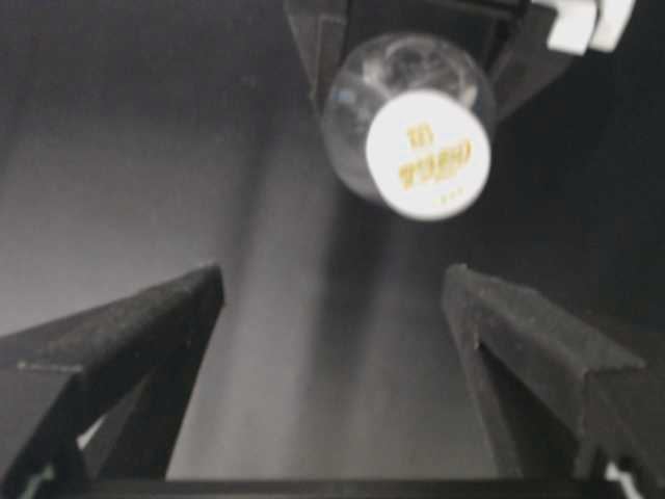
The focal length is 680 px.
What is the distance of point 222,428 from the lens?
42.7 centimetres

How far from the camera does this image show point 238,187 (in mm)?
386

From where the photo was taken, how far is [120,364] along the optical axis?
10.0 centimetres

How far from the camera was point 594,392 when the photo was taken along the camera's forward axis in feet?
0.271

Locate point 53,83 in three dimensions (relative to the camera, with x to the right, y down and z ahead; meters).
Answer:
(-0.154, -0.098, 0.377)

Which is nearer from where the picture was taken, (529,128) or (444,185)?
(444,185)

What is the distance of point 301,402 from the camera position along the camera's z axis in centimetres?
41.8

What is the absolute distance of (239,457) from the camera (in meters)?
0.432

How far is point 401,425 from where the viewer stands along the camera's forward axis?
1.374ft

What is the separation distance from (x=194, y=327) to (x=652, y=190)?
12.51 inches

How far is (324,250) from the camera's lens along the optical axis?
0.392 metres

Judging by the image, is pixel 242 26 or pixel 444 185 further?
pixel 242 26

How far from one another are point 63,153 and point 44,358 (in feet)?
1.064

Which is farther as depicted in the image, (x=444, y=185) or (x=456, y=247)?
(x=456, y=247)

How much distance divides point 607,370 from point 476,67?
0.187 meters

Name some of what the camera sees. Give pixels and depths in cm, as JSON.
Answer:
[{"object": "bottle", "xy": [358, 94], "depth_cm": 24.1}, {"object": "cap", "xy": [427, 155], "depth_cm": 18.0}]

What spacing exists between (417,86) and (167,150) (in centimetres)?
19.5

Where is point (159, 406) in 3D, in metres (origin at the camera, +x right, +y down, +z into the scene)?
(-0.031, 0.027, 0.125)
